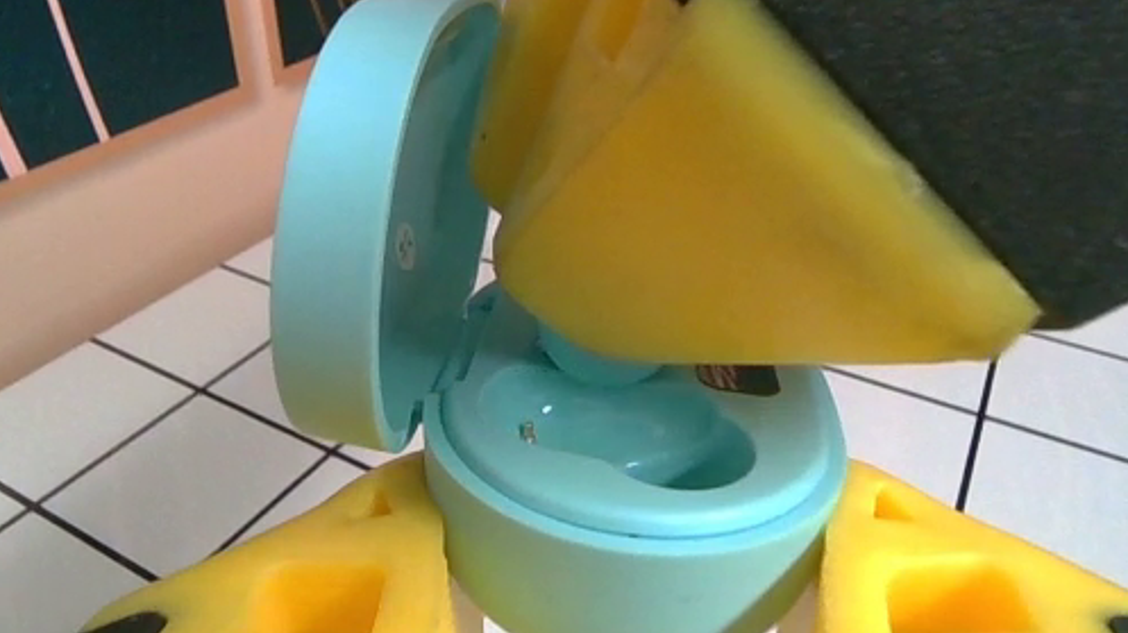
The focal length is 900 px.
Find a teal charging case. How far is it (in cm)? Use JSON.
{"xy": [638, 507], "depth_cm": 6.9}
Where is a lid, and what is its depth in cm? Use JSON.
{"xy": [380, 209], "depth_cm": 6.3}
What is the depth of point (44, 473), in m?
0.453
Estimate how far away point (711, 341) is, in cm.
7.3
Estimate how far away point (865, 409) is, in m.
0.512
